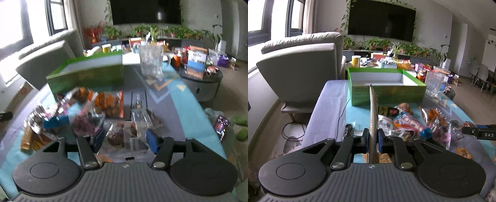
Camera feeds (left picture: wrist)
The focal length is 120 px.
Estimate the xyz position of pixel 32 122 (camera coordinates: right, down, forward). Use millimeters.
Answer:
(-212, 43, 200)

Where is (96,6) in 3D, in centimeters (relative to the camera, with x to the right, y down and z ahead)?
(-61.6, -208.8, 177.5)

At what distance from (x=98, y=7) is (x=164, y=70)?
2.490 m

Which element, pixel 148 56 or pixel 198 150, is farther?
pixel 148 56

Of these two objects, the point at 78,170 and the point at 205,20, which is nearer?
the point at 78,170

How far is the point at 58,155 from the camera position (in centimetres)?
5.7

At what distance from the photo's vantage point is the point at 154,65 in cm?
34.5

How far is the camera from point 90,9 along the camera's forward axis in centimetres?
181.2

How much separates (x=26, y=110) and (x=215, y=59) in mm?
2800

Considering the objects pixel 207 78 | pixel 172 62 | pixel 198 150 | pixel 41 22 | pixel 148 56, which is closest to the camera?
pixel 198 150

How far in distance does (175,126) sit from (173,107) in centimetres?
5.5

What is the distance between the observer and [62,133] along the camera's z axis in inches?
8.13

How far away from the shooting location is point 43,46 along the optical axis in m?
0.564

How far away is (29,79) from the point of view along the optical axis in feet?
2.332

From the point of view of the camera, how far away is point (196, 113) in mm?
213

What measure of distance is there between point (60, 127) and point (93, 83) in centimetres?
17.6

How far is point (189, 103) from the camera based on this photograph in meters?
0.244

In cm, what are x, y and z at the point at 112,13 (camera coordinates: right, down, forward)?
(-28.0, -191.7, 189.2)

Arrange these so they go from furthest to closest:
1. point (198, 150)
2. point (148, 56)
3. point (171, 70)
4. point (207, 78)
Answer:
1. point (207, 78)
2. point (171, 70)
3. point (148, 56)
4. point (198, 150)

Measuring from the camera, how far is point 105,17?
1952mm

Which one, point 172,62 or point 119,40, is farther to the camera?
point 119,40

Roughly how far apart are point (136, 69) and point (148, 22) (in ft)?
7.580

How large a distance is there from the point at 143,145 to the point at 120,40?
7.961ft
